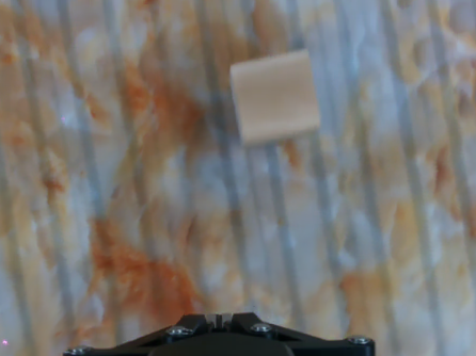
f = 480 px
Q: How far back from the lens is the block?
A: 368 millimeters
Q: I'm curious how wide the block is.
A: 63 millimeters
